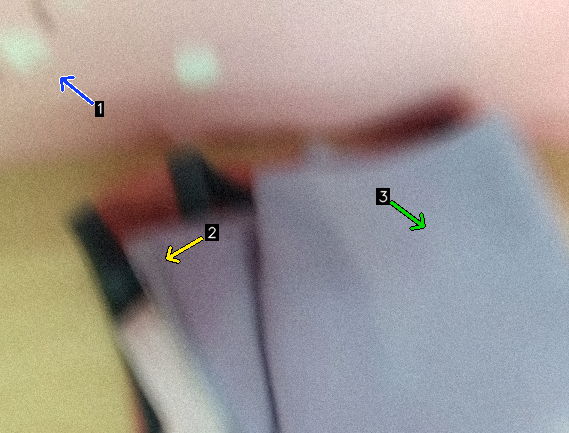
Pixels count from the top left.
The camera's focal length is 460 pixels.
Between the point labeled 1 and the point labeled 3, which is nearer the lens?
the point labeled 1
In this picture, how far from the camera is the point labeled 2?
0.207 metres
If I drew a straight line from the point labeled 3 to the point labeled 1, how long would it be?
0.206 metres
